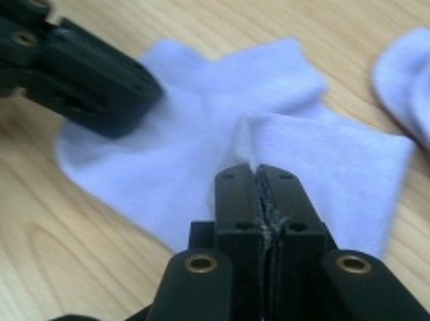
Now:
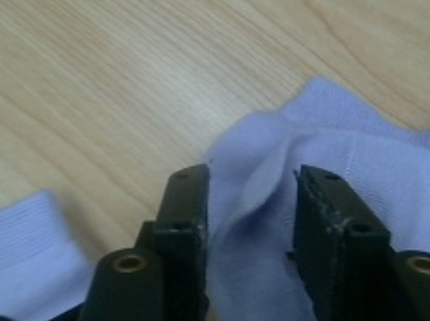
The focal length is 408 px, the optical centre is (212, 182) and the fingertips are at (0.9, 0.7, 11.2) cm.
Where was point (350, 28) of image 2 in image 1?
out of view
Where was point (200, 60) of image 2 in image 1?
[370, 1]
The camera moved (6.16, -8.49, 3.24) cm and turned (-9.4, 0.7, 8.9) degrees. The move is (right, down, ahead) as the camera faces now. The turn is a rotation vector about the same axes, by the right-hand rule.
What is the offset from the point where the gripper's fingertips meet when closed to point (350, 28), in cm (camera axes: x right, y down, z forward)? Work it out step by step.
Same point in image 1: out of view, so can't triangulate
Estimated depth ≈ 14.9 cm
Right of the camera = (x − centre x) × depth ÷ focal length = (350 − 212) × 14.9 ÷ 408 = 5.0 cm
Down from the camera = (y − centre y) × depth ÷ focal length = (28 − 182) × 14.9 ÷ 408 = -5.6 cm
Offset = (right, down, depth) − fingertips = (5.0, -5.6, 14.9) − (0.9, 0.7, 11.2) = (4.1, -6.3, 3.7) cm
Between the fingers? no
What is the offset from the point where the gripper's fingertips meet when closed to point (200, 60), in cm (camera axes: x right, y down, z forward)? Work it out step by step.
Same point in image 1: (370, 1)
Lens distortion: small
With the camera's turn undone = (370, 1) rotated by (9.4, -0.7, -8.9) degrees = (341, -110)
Shift in y = -110 − 60 = -170 px
Pixels from centre = -110 − 182 = -292 px
Depth = (focal length × move down − pixels from centre × move ahead) ÷ shift = (408 × (-8.49) − (-292) × 3.24) ÷ (-170) = (-3463.92 − (-946.08)) ÷ (-170) = -2517.84 ÷ (-170) = 14.8 cm
Right of the camera = (x − centre x) × depth ÷ focal length = (200 − 212) × 14.8 ÷ 408 = -0.4 cm
Down from the camera = (y − centre y) × depth ÷ focal length = (60 − 182) × 14.8 ÷ 408 = -4.4 cm
Offset = (right, down, depth) − fingertips = (-0.4, -4.4, 14.8) − (0.9, 0.7, 11.2) = (-1.3, -5.1, 3.6) cm
Between the fingers? no
